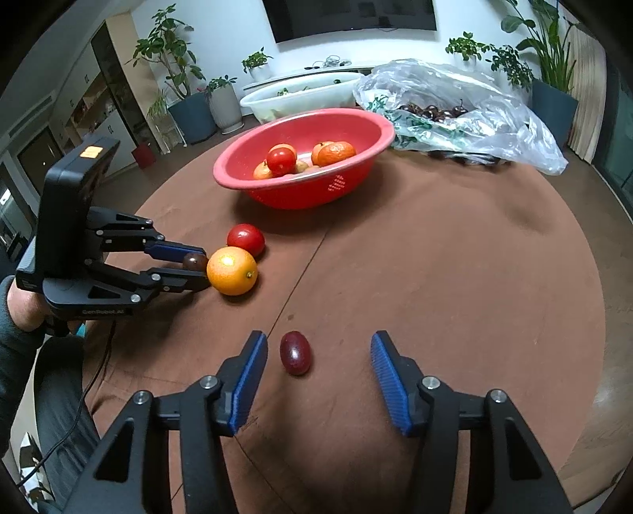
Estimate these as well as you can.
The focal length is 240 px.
What distance separates the small dark red fruit @ column 295, row 353 from the camera?
about 137 mm
Depth order question: does point column 198, row 111 come after point column 141, row 154 going away from the camera?
no
Depth to point column 201, row 296, please.
about 197 mm
How far off is point column 217, row 367 from whoever took this picture?
about 154 mm
Please verify whether the lens is less than 100 mm from point column 404, row 241.
no
Point column 494, row 272 is how far from the camera?
about 154 mm
